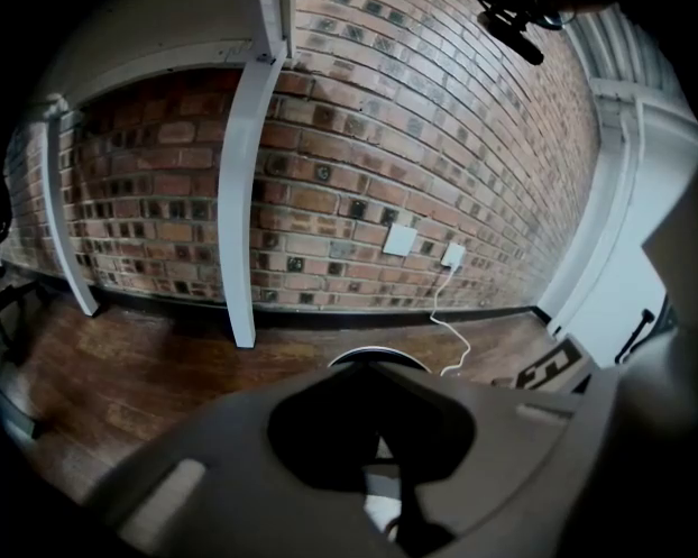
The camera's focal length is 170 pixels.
From where the camera sits, does the point at [349, 366] lie nearer than the point at [297, 347]? Return a boolean.
True
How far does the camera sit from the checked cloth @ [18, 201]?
This image doesn't seem to have a checked cloth in it.
When you look at this picture and think about how far things are from the camera, which would you say is nearer, the point at [314, 209] or the point at [496, 226]?
The closer one is the point at [314, 209].
